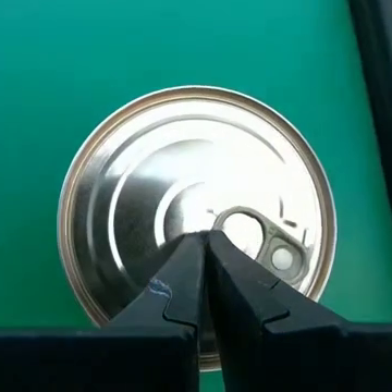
How far does the camera sit from point 133,346? Use a full sentence. Answer: The picture puts point 133,346 at a depth of 34 mm.
How far does the camera sit from point 383,156? Use a full sentence. Answer: The picture puts point 383,156 at a depth of 166 mm.
How far does the camera sit from point 181,28? Use a full sentence. Answer: The picture puts point 181,28 at a depth of 151 mm.
How far does the camera sit from point 265,282? Use a full sentence. Answer: The picture puts point 265,282 at a depth of 76 mm.
How far does the camera sit from point 212,253? Use a full sentence. Answer: The picture puts point 212,253 at a depth of 93 mm.
How far does the camera sit from point 26,137? Use a full sentence. Answer: The picture puts point 26,137 at a depth of 137 mm.
Estimate the true distance between point 181,28 and point 212,253. Use a full sentence. Answer: Point 212,253 lies at a distance from point 181,28 of about 105 mm.
